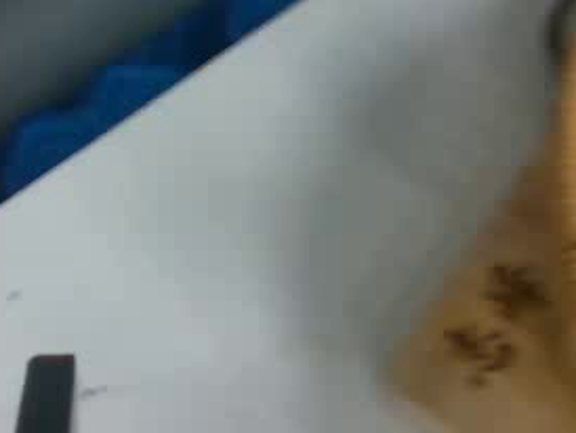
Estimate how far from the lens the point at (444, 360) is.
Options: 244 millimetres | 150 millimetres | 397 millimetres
397 millimetres
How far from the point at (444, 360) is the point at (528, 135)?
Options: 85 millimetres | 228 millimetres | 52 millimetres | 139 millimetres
85 millimetres
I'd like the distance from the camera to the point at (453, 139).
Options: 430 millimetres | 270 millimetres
430 millimetres
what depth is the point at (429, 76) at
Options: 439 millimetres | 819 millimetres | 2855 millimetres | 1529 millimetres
439 millimetres
